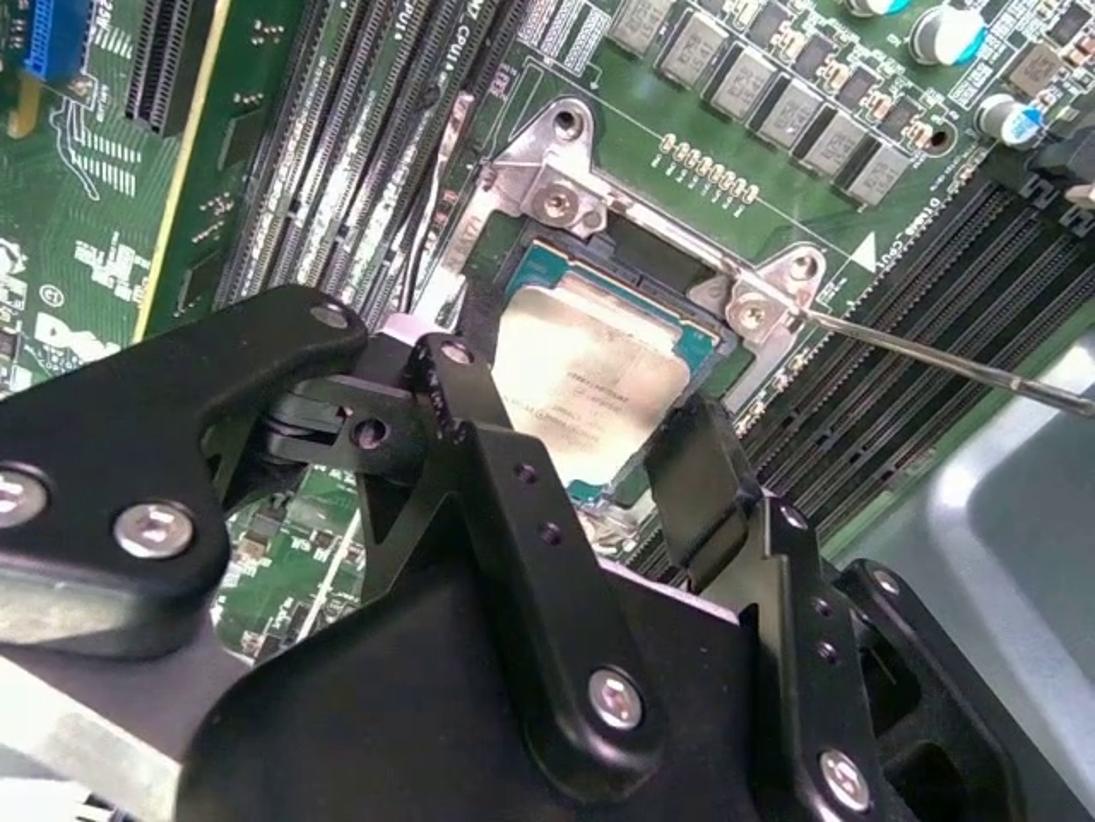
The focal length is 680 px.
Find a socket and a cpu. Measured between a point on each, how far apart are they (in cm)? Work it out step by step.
Socket: at (556, 172), depth ~ 13.0 cm
Cpu: at (591, 360), depth ~ 14.5 cm
Gap in the image plane ~ 3.6 cm
Depth gap = 14.5 - 13.0 = 1.5 cm
Total distance = sqrt(gap in the image plane**2 + depth gap**2) = sqrt(3.6**2 + 1.5**2) = 3.9 cm
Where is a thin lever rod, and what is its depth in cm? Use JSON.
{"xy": [941, 360], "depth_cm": 10.6}
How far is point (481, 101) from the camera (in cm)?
12.6
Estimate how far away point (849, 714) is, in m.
0.077
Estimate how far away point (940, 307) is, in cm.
14.2
